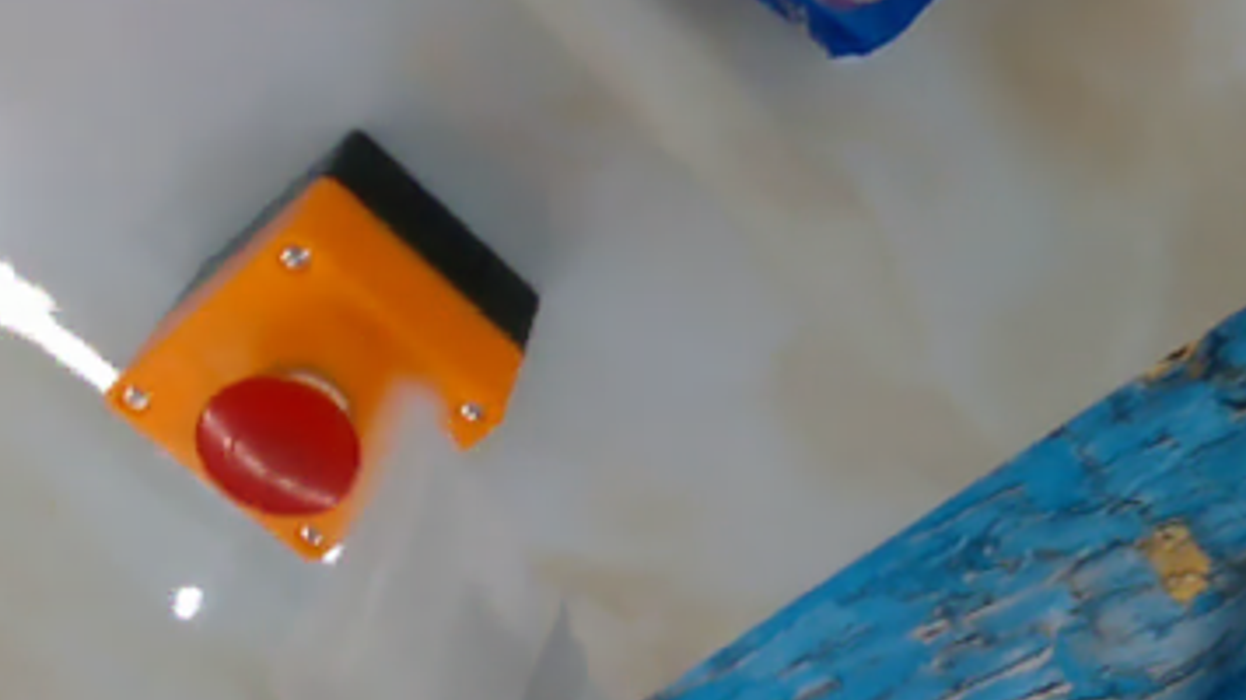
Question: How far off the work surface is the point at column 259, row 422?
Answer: 81 mm

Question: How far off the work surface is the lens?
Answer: 394 mm

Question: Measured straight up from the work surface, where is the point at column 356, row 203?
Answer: 33 mm

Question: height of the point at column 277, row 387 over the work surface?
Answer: 78 mm

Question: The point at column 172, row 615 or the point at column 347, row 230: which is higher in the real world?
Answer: the point at column 347, row 230

